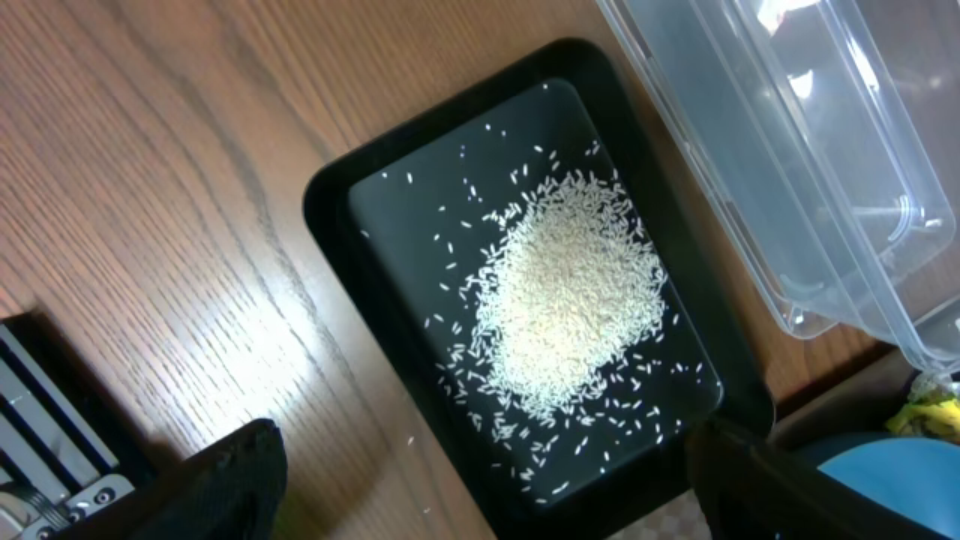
Q: Taking rightward in the camera view as positive, is the sideways position of the rice minus that of the gripper negative or positive?
A: positive
Q: If a right-to-left scan line sweeps across the photo, does it pass the gripper after or before the rice?
A: after
